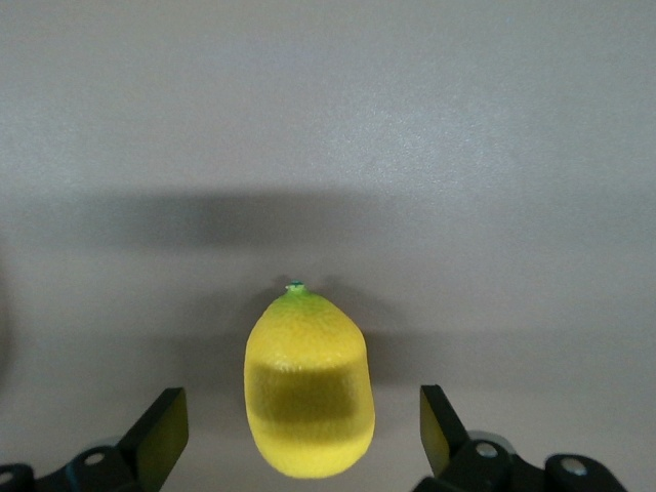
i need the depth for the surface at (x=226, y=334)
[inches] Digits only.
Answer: 9
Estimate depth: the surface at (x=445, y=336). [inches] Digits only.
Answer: 9
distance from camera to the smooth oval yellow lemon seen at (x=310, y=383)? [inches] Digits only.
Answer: 6
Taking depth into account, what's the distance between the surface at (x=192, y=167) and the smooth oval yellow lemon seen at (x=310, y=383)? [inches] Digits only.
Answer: 5
